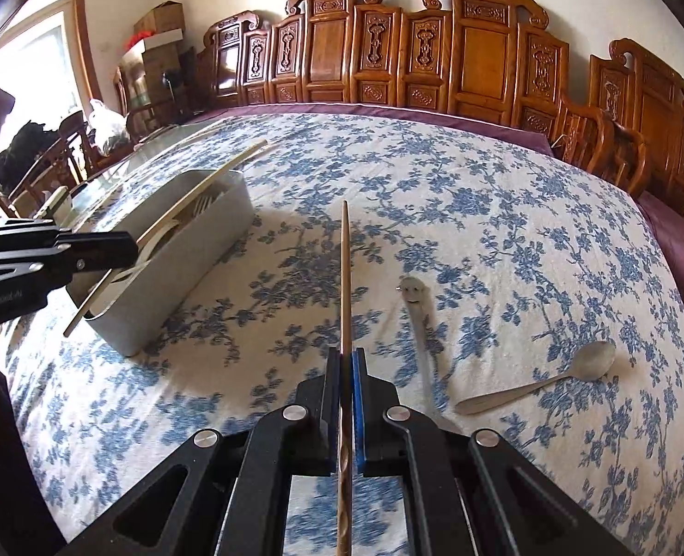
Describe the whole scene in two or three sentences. A black gripper holds a thin wooden stick upright over a table covered with a white cloth printed with blue flowers. Metal cutlery lies on the cloth, and a grey container on the left holds more utensils, with another stick resting across it. Carved wooden furniture lines the far side of the room, with a window and some stacked boxes at the upper left.
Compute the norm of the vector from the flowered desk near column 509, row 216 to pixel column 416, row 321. approximately 18.7 cm
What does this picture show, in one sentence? A black gripper holds a thin wooden stick above a flower-patterned tablecloth with some cutlery and a grey utensil container on it.
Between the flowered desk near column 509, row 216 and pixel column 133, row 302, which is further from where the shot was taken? the flowered desk near column 509, row 216
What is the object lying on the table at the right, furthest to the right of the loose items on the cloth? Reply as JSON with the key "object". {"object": "metal spoon"}
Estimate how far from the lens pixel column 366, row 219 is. approximately 28.1 cm
